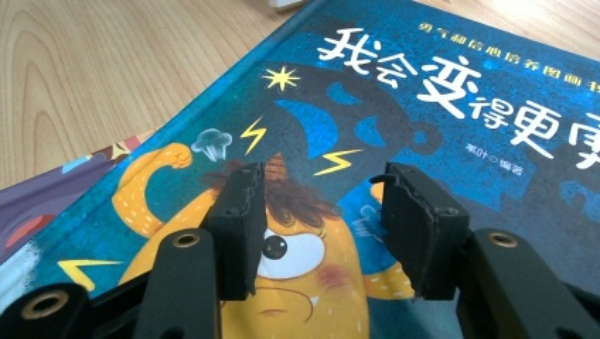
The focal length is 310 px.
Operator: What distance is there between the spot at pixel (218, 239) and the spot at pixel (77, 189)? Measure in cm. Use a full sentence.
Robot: Between the spot at pixel (218, 239) and the spot at pixel (77, 189), the distance is 9.3 cm.
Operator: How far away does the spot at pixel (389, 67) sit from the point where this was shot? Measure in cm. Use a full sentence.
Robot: The camera is separated from the spot at pixel (389, 67) by 15.2 cm.
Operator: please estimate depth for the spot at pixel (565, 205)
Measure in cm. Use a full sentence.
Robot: The spot at pixel (565, 205) appears at a camera distance of 11.2 cm.
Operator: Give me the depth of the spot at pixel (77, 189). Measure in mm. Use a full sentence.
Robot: Looking through the camera, the spot at pixel (77, 189) is about 126 mm away.
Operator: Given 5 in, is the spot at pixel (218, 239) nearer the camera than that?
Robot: yes
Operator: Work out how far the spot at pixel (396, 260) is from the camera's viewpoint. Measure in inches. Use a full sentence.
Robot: The spot at pixel (396, 260) appears at a camera distance of 4.0 in.
